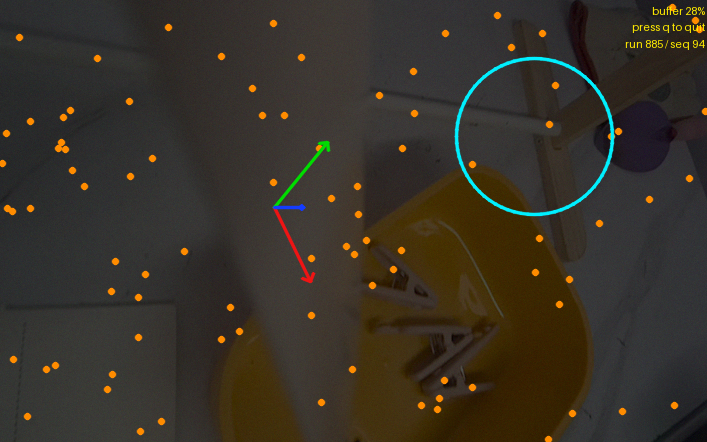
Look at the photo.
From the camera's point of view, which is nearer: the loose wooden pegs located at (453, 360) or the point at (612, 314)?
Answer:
the loose wooden pegs located at (453, 360)
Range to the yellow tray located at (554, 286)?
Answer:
35.6 cm
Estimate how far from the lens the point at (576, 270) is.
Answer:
46.0 cm
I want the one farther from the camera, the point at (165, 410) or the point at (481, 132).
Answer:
the point at (481, 132)
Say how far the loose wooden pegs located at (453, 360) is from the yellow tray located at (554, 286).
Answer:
8.7 cm
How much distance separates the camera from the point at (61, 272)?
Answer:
25.9 cm
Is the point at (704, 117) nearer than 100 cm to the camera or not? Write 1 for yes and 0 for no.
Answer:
1
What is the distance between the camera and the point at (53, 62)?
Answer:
27.8 cm
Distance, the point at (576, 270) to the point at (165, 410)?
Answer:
36.2 cm
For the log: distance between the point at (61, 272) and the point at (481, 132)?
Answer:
33.4 cm
